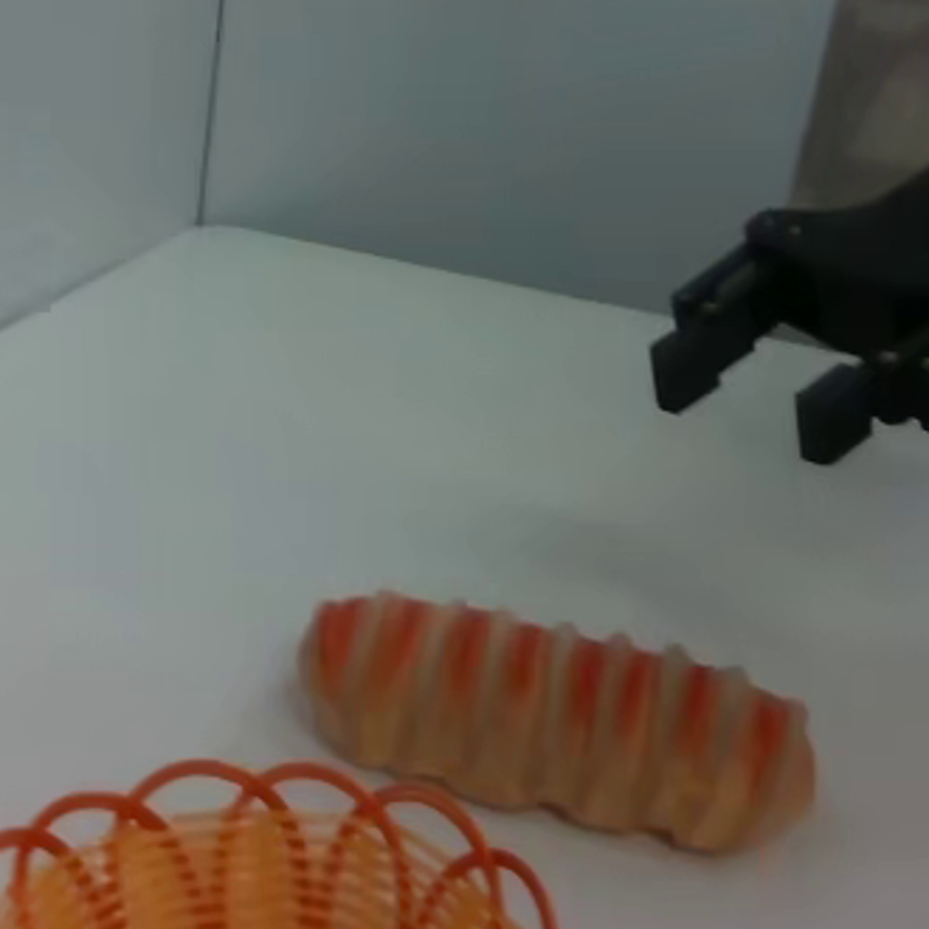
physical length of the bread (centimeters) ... 13.9
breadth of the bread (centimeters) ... 4.7
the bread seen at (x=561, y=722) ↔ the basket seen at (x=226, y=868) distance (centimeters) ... 11.3
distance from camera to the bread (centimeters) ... 45.3
